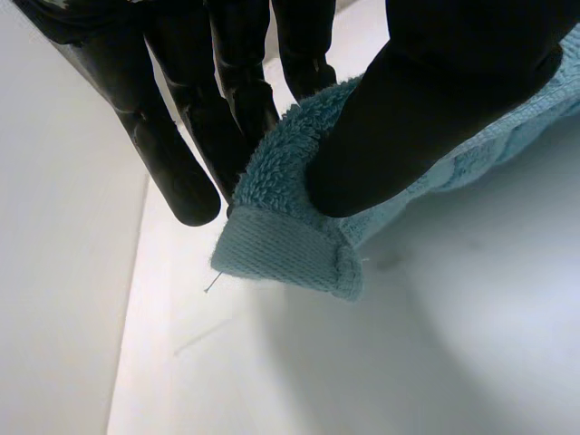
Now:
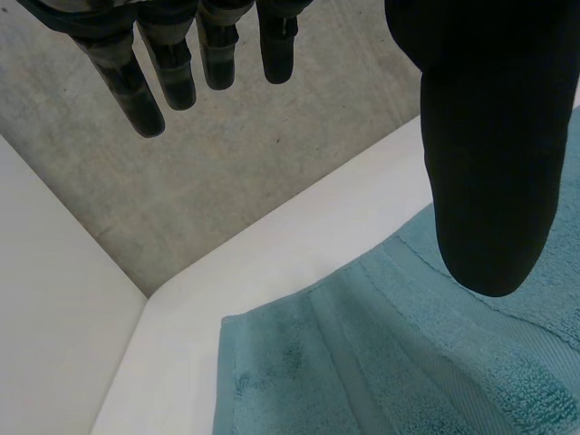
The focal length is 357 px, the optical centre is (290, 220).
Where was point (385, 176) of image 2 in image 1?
[371, 29]
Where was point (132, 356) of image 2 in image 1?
[156, 188]
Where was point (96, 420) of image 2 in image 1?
[140, 229]
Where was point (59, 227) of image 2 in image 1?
[67, 77]
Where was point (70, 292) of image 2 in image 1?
[94, 135]
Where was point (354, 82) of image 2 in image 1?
out of view
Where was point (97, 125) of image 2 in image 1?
out of view
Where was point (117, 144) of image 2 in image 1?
out of view
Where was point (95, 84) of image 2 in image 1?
out of view
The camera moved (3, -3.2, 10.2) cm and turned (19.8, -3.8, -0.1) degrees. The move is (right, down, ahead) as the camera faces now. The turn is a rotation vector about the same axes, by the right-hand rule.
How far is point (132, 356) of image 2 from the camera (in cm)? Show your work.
Match in image 1: (156, 188)
Lens distortion: small
With the camera's turn undone = (156, 188) rotated by (-19.8, 3.8, 0.1) degrees = (179, 313)
Shift in x = 179 - 132 = 47 px
Pixels from centre = 179 - 290 = -111 px
Depth = (focal length · move right - pixels from centre · move ahead) / shift = (357 · 3 - (-111) · 10.2) / 47 = (1071 - (-1132.2)) / 47 = 2203.2 / 47 = 46.9 cm
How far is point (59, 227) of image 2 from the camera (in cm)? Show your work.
Match in image 1: (67, 77)
Lens distortion: small
With the camera's turn undone = (67, 77) rotated by (-19.8, 3.8, 0.1) degrees = (113, 210)
Shift in x = 113 - 59 = 54 px
Pixels from centre = 113 - 290 = -177 px
Depth = (focal length · move right - pixels from centre · move ahead) / shift = (357 · 3 - (-177) · 10.2) / 54 = (1071 - (-1805.4)) / 54 = 2876.4 / 54 = 53.3 cm
